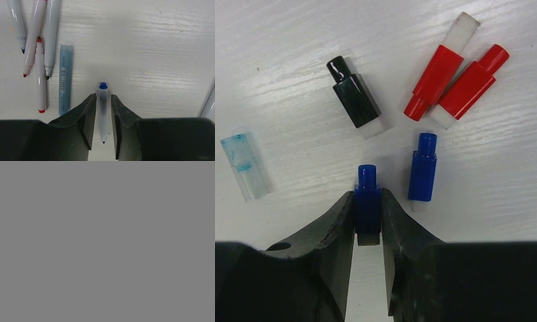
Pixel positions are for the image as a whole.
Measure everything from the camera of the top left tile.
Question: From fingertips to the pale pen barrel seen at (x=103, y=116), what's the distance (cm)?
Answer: 3.2 cm in a straight line.

